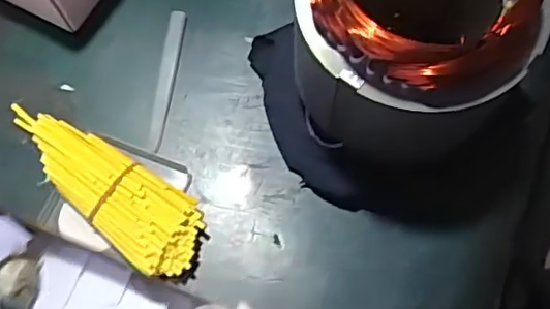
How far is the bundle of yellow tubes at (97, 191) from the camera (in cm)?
48.0
